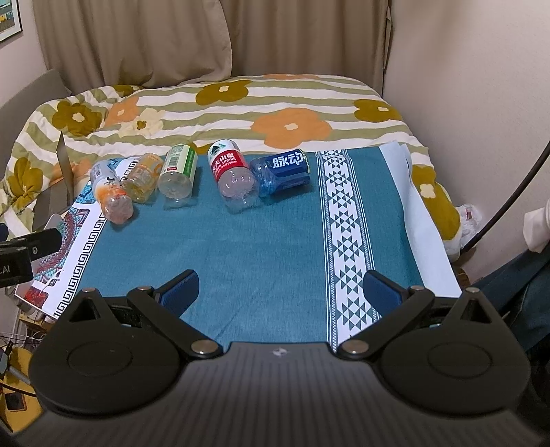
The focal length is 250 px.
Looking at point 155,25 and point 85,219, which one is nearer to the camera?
point 85,219

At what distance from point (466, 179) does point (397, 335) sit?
930 millimetres

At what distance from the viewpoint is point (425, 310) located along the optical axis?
72mm

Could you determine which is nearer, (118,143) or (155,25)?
(118,143)

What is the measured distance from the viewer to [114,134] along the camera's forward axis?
0.942 meters

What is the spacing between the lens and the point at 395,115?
36.61 inches

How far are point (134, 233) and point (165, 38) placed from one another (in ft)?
4.333

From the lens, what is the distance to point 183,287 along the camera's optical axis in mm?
110

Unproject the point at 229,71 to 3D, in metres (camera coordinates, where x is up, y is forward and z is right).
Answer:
(0.738, 1.194, -0.258)

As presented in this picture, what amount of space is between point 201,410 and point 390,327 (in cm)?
5.4

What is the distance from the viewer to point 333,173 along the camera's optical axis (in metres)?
0.461

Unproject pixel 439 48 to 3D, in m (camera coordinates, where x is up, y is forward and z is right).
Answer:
(0.650, 0.721, 0.642)

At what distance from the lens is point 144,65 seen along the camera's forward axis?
1.290m

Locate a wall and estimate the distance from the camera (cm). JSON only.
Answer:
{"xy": [481, 86], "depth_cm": 56.0}

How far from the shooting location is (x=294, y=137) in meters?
0.860

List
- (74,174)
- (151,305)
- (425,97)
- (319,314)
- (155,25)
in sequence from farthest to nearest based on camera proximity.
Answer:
1. (155,25)
2. (425,97)
3. (74,174)
4. (319,314)
5. (151,305)

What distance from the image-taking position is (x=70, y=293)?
299 millimetres

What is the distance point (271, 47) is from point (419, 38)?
32.04 inches
